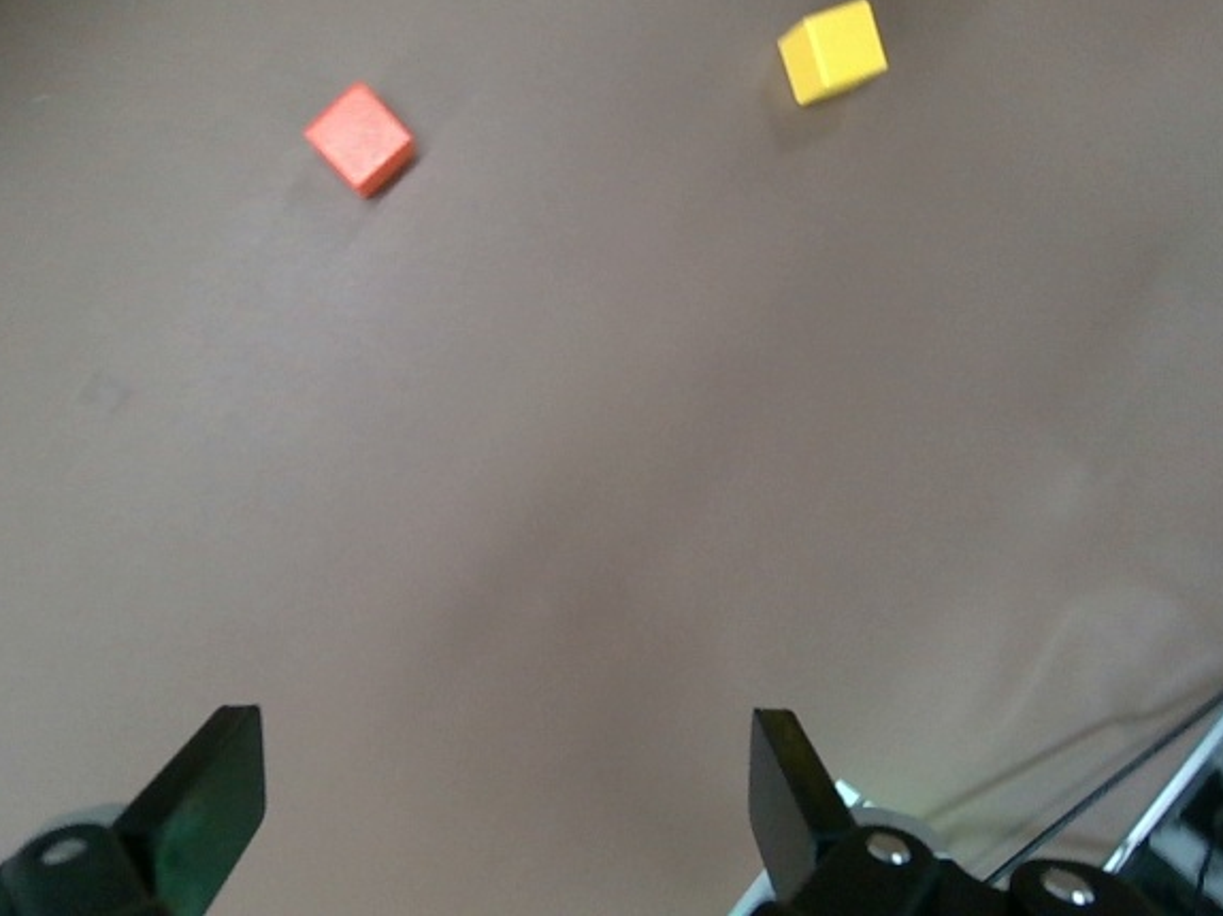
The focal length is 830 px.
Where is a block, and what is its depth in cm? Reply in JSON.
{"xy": [834, 47], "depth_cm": 57.7}
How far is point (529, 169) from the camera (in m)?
0.595
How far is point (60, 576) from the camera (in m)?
0.569
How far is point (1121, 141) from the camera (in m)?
0.673
